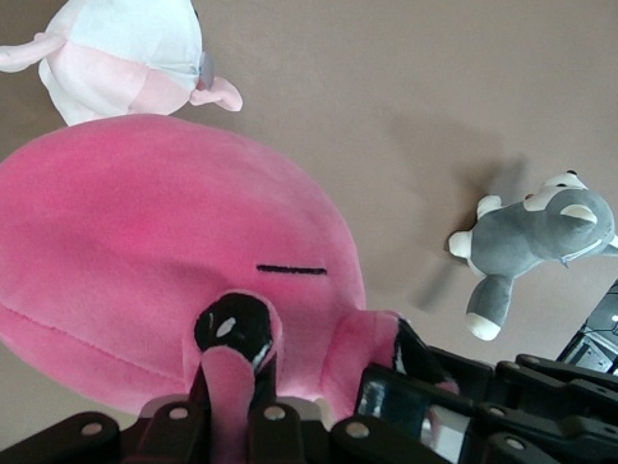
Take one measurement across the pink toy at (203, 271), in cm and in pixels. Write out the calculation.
Real size ≈ 12.4 cm
Opposite edges: (59, 381), (318, 185)
Apparent size = √((318 - 59)² + (381 - 185)²) = 325 px
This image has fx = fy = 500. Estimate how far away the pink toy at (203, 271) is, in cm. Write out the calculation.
Distance from the camera = focal length · real size / apparent size = 500 · 12.4 / 325 = 19.1 cm
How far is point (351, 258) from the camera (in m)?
0.20
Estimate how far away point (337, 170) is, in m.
0.61
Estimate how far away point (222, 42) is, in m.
0.49
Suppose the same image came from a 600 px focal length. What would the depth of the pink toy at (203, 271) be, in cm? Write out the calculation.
Distance from the camera = focal length · real size / apparent size = 600 · 12.4 / 325 = 22.9 cm
